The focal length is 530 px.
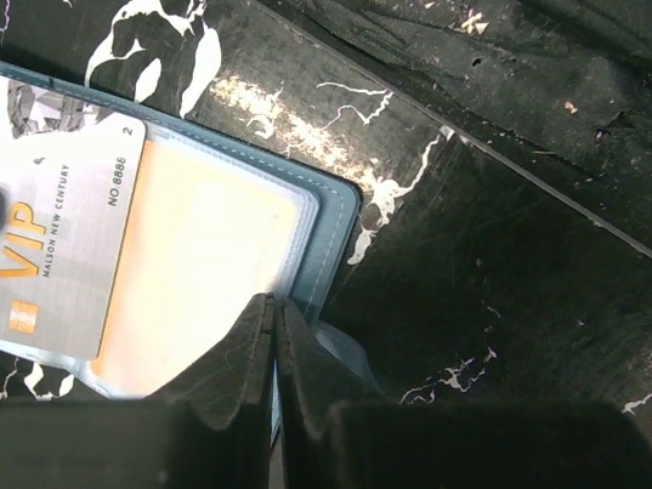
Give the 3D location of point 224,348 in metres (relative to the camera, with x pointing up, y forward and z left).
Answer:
(-0.020, 0.101, 0.020)

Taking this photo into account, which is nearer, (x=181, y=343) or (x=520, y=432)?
(x=520, y=432)

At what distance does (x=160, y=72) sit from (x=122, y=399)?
5.42 inches

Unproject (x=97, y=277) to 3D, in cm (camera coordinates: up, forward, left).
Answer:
(-1.0, 16.1, 7.3)

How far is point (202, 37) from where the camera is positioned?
0.145 metres

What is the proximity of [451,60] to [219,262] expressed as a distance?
0.275ft

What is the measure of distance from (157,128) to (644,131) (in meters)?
0.127

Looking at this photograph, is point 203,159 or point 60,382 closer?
point 203,159

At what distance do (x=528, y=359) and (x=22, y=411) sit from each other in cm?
13.2

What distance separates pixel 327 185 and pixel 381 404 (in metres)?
0.112

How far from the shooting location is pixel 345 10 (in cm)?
14.3

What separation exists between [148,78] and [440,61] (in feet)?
0.274

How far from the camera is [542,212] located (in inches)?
5.17

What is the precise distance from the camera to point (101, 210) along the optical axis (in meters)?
0.155

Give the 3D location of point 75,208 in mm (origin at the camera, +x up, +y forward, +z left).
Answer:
(11, 155, 77)

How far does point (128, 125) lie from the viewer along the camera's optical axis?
0.147 metres

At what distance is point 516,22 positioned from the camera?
0.440ft

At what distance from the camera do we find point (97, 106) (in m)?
0.146

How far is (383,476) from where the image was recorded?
1.21 inches

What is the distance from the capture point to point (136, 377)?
6.75 inches

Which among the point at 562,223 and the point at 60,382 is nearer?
the point at 562,223

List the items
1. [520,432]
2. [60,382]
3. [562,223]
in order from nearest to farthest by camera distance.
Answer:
[520,432] < [562,223] < [60,382]

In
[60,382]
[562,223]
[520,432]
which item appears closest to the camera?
[520,432]
